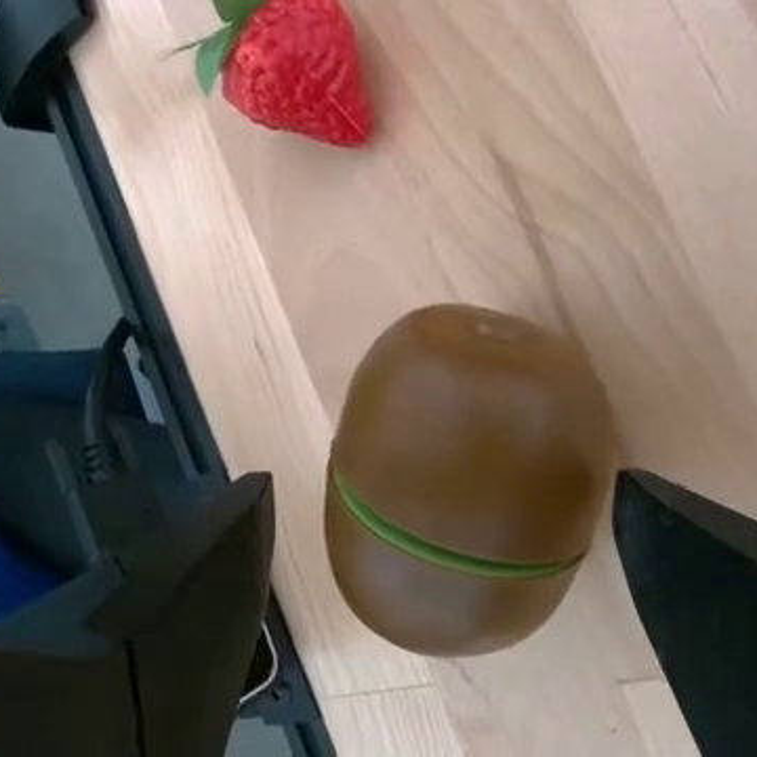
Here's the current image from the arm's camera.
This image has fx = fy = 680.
Which way across the photo must the strawberry seen at (297, 64) be dragged so that it reaches the kiwi seen at (469, 476)? Pick right or left.
1: right
2: left
1
Up or down in the image: which way must the kiwi seen at (469, 476) move to reach the strawberry seen at (297, 64)?
1: down
2: up
2
